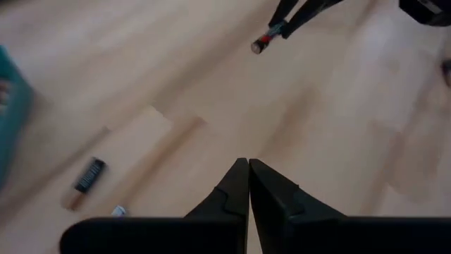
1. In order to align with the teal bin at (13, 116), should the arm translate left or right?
Relative to my fingers, the teal bin is on my left.
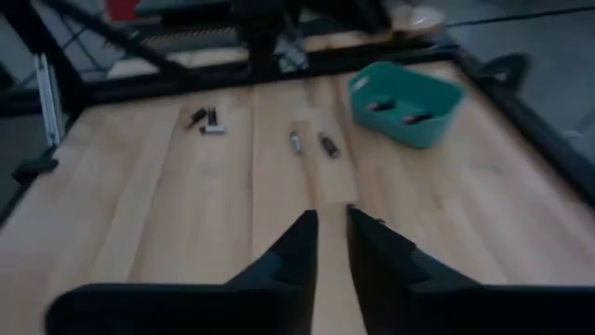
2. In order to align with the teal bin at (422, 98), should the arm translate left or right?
Relative to my fingers, the teal bin is on my right.
